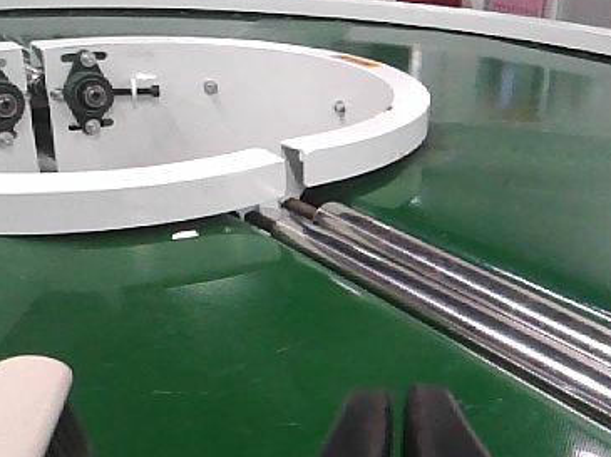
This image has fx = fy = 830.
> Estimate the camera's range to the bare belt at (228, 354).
465 mm
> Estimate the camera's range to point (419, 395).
109 mm
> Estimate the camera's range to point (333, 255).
597 mm
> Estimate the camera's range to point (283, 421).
405 mm
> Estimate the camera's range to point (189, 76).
1142 mm
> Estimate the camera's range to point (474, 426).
397 mm
